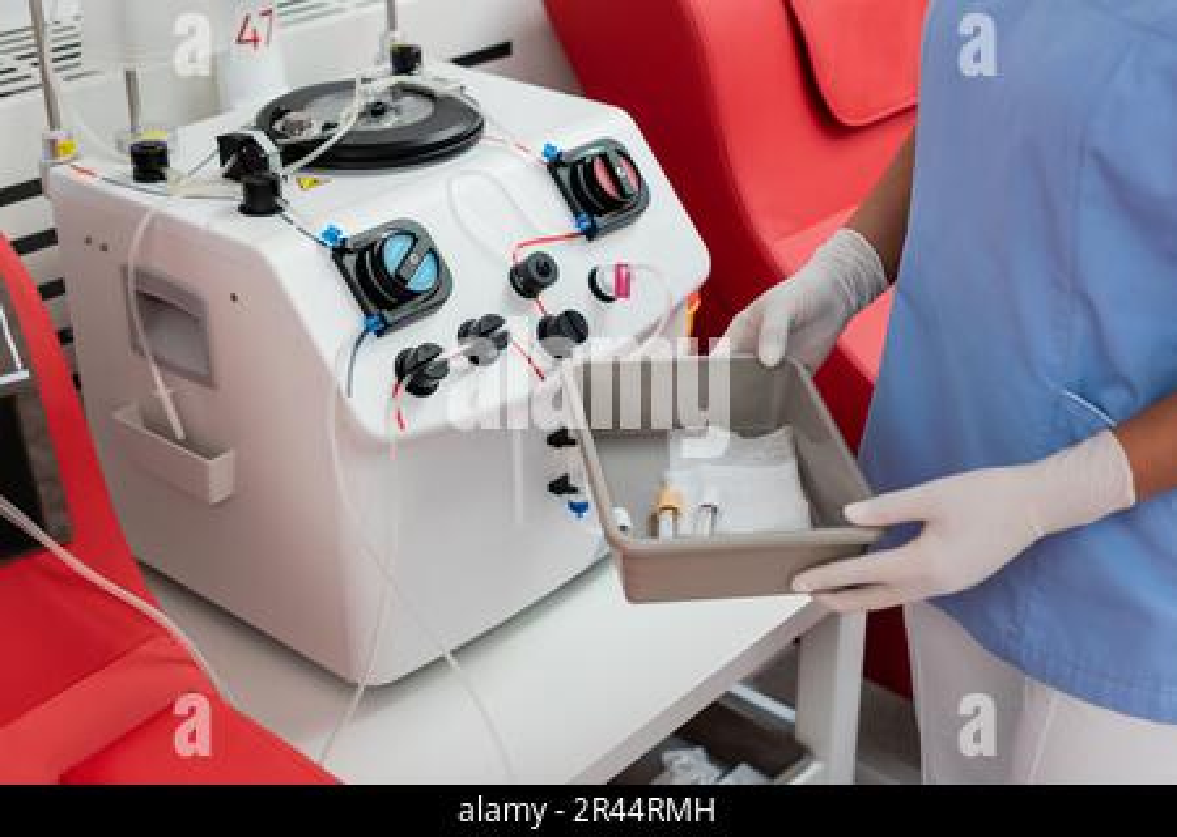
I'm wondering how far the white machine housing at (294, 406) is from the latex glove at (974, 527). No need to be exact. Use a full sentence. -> The estimated distance from the white machine housing at (294, 406) to the latex glove at (974, 527) is 50 centimeters.
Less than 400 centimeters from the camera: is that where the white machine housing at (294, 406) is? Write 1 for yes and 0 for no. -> 1
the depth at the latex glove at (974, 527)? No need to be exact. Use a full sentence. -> The distance from the camera to the latex glove at (974, 527) comes out to 155 centimeters.
